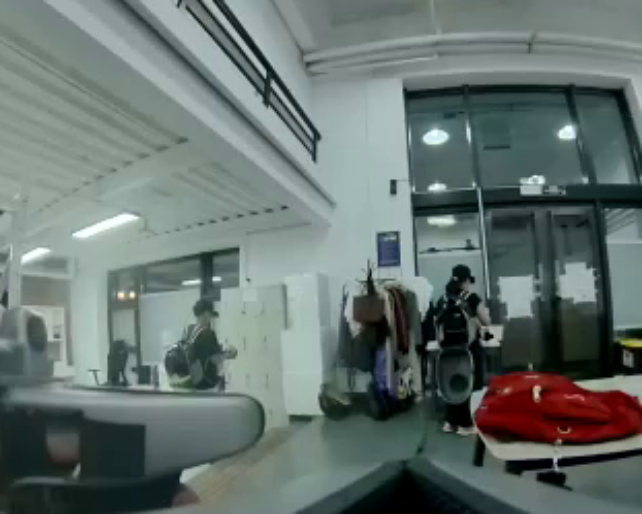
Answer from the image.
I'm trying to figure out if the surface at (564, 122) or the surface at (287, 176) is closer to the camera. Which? surface at (287, 176)
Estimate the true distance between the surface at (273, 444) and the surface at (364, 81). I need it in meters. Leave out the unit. 4.77
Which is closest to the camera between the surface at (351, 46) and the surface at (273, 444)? surface at (273, 444)
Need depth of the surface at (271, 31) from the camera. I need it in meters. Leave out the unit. 3.49
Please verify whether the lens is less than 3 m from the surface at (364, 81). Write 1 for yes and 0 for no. 0
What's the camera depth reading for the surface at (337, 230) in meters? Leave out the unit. 4.07
